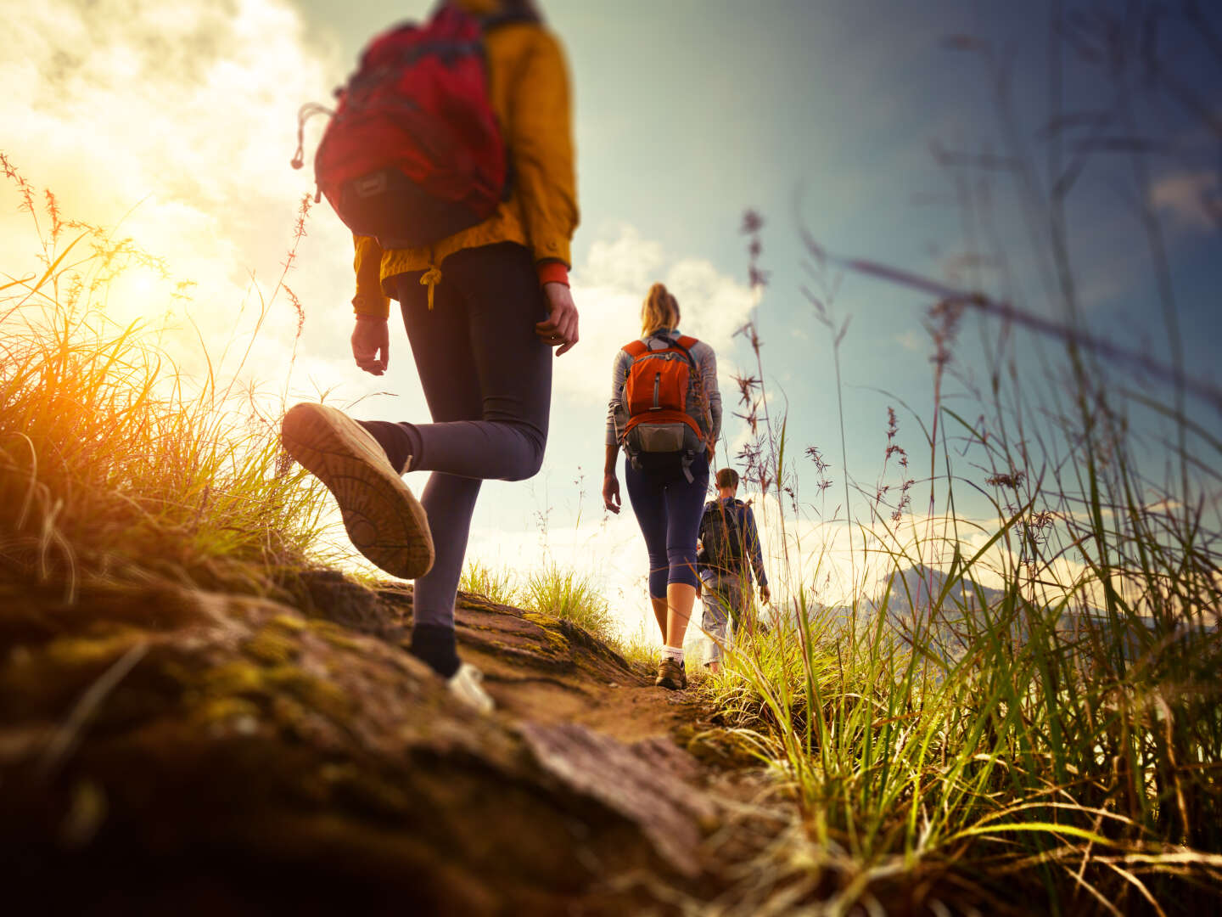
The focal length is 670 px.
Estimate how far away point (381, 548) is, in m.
1.36
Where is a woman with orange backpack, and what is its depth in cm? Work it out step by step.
Position in the image: (665, 460)
Endpoints: (661, 284), (672, 688)
Apparent size = sqrt((672 - 661)**2 + (688 - 284)**2) = 404 px
Physical size ~ 161.9 cm
Distance from the camera = focal length * physical size / apparent size = 670 * 161.9 / 404 = 268.5 cm
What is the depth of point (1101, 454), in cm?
136.5
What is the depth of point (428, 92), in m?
1.28
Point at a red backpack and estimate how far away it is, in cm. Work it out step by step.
Position in the image: (663, 405)
Endpoints: (663, 464), (671, 340)
Apparent size = sqrt((671 - 663)**2 + (464 - 340)**2) = 124 px
Physical size ~ 49.3 cm
Distance from the camera = focal length * physical size / apparent size = 670 * 49.3 / 124 = 266.4 cm
